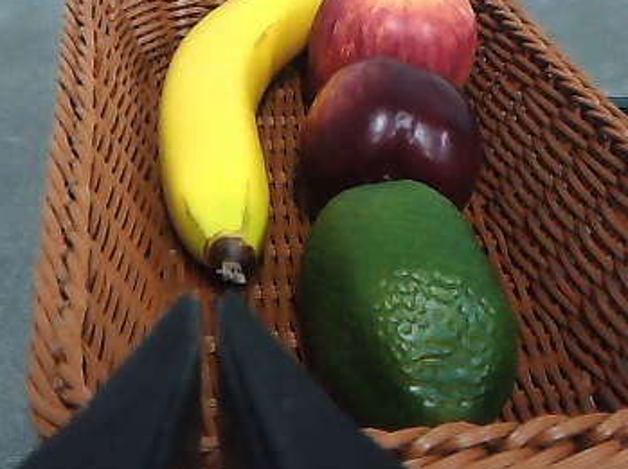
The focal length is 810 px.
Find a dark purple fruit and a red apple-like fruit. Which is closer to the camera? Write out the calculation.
Dark purple fruit: pixel (391, 124), depth ≈ 27.4 cm
Red apple-like fruit: pixel (394, 18), depth ≈ 32.1 cm
Compare the depths: 27.4 < 32.1
Closer: dark purple fruit
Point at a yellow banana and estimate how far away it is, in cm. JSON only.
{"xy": [218, 121], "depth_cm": 29.1}
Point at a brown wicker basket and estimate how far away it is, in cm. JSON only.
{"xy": [98, 229], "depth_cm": 23.5}
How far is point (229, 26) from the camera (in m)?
0.348
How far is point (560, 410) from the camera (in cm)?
24.3
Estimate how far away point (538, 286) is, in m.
0.281
